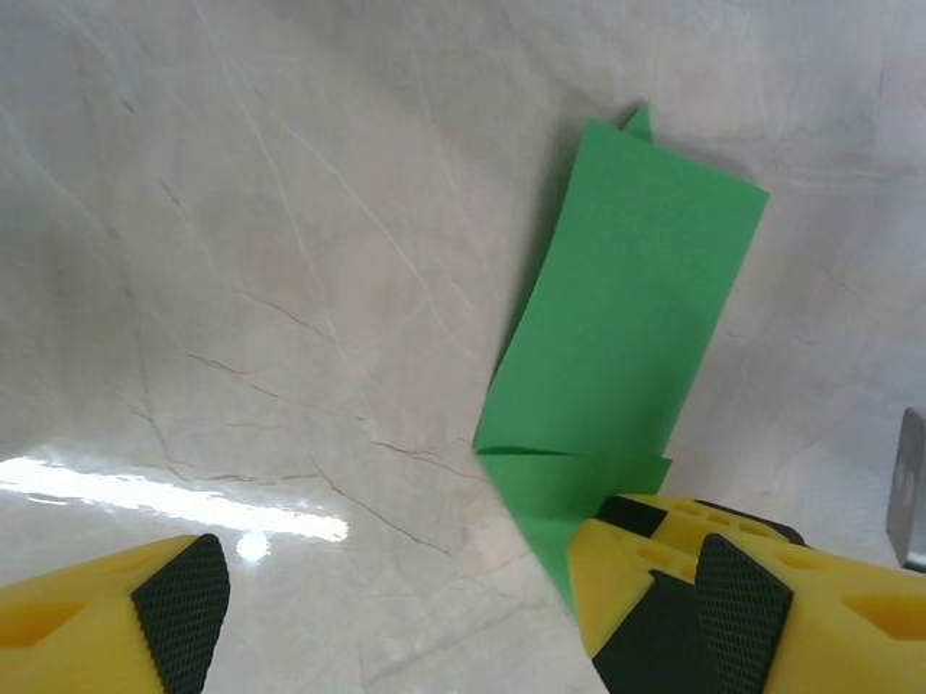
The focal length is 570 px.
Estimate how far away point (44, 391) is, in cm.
10.6
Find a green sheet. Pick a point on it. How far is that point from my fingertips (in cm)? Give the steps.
Where the fingertips would meet: pixel (459, 563), depth ≈ 9.3 cm
Green sheet: pixel (596, 372), depth ≈ 18.4 cm
Ahead = object depth - fingertip depth = 18.4 - 9.3 = 9.1 cm
Right of the fingertips ≈ 4.5 cm
Down from the fingertips ≈ -2.8 cm
Total distance = sqrt(ahead^2 + right^2 + down^2) = sqrt(9.1^2 + 4.5^2 + (-2.8)^2) = 10.5 cm
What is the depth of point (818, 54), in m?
0.197
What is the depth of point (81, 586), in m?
0.072
